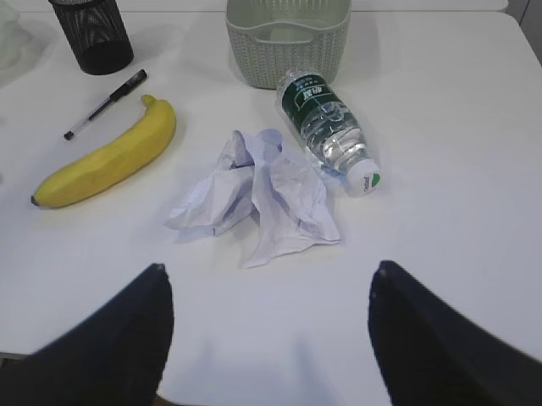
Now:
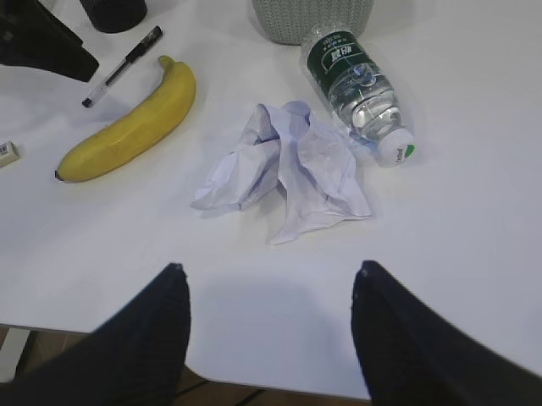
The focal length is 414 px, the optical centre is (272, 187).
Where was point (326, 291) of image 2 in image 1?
[297, 312]
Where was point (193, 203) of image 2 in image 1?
[167, 222]
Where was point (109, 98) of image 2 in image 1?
[91, 132]
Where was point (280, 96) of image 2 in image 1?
[256, 133]
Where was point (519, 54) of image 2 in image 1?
[474, 101]
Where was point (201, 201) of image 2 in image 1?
[175, 220]
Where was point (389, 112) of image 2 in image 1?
[357, 147]
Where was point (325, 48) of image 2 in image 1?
[298, 88]
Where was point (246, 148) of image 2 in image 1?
[221, 173]
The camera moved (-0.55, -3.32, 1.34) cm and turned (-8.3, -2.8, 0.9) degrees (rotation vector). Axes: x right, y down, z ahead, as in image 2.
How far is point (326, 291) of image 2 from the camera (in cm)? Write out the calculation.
In image 1: (297, 312)
Lens distortion: small
Corrected for the turn = (297, 312) rotated by (8.3, 2.8, -0.9) degrees = (318, 249)
Shift in y = 249 - 291 = -42 px
Pixels from centre = 249 - 187 = 62 px
Depth = (focal length * move down - pixels from centre * move ahead) / shift = (414 * (-3.32) - 62 * 1.34) / (-42) = (-1374.48 - 83.08) / (-42) = -1457.56 / (-42) = 34.7 cm
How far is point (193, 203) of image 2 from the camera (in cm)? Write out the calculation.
In image 1: (167, 222)
Lens distortion: small
Corrected for the turn = (167, 222) rotated by (8.3, 2.8, -0.9) degrees = (189, 163)
Shift in y = 163 - 203 = -40 px
Pixels from centre = 163 - 187 = -24 px
Depth = (focal length * move down - pixels from centre * move ahead) / shift = (414 * (-3.32) - (-24) * 1.34) / (-40) = (-1374.48 - (-32.16)) / (-40) = -1342.32 / (-40) = 33.6 cm
